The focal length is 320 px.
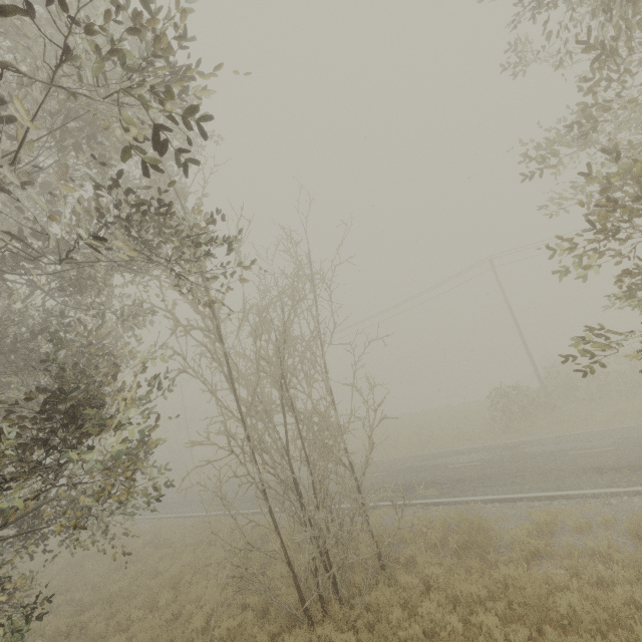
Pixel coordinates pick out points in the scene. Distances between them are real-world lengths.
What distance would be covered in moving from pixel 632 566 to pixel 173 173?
621 inches

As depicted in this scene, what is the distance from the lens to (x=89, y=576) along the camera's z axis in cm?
1396

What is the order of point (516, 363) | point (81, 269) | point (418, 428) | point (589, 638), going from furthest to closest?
point (516, 363)
point (418, 428)
point (81, 269)
point (589, 638)

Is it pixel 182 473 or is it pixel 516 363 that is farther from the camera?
pixel 516 363

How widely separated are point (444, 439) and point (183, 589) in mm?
16699

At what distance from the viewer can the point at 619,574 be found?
21.6ft

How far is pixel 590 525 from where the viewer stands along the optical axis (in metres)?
8.54

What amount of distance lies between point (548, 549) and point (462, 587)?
8.72 ft

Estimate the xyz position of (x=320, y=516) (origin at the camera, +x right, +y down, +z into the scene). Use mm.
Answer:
(-11, 4385, 7215)

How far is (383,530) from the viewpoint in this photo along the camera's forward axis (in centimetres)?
1119

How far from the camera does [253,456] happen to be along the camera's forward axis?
25.2 feet

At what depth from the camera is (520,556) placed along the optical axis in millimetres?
7914

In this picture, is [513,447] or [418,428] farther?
[418,428]

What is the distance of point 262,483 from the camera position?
24.6 feet

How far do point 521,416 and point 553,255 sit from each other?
18.2m

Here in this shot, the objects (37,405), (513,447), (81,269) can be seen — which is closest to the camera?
(81,269)

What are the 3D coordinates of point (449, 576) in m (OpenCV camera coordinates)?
(3.22, 6.37, 8.02)

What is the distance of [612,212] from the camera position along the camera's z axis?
4395 mm

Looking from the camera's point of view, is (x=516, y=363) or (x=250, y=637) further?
(x=516, y=363)

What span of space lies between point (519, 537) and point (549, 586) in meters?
1.34
